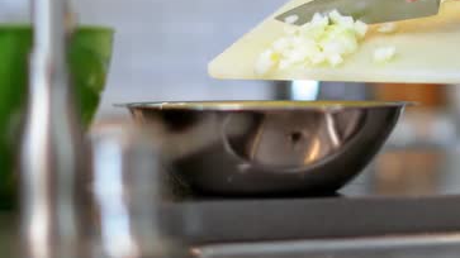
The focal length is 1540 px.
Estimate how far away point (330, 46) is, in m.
1.548
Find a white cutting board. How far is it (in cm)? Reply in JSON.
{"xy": [413, 39], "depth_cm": 160.1}
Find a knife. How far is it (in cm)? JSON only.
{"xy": [394, 0], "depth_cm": 162.0}
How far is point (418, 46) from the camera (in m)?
1.590
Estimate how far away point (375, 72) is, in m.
1.532
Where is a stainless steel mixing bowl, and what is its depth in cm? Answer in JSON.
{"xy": [269, 142], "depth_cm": 136.4}
